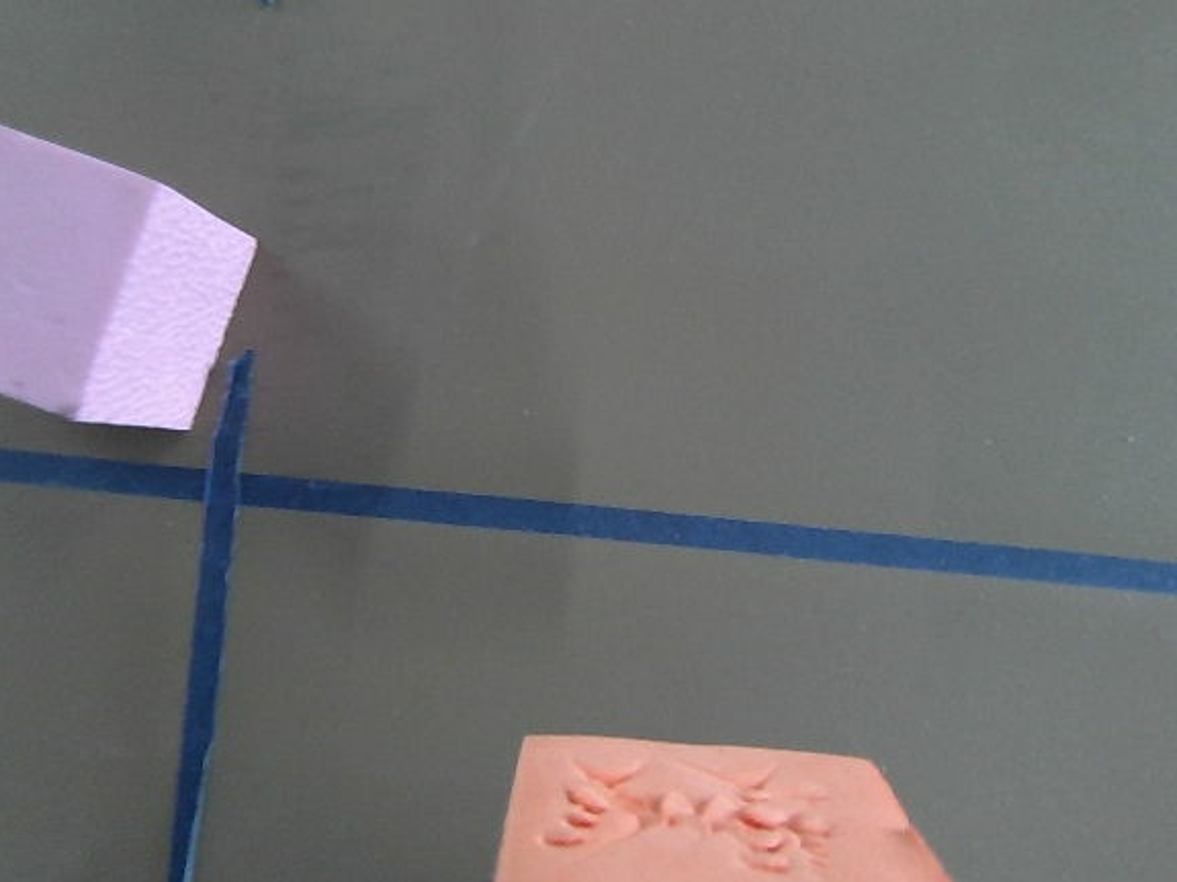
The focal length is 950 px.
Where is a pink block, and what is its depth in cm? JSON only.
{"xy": [111, 277], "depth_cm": 22.3}
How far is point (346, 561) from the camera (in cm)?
28.2
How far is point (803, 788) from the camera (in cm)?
14.4
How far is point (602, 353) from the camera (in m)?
0.286
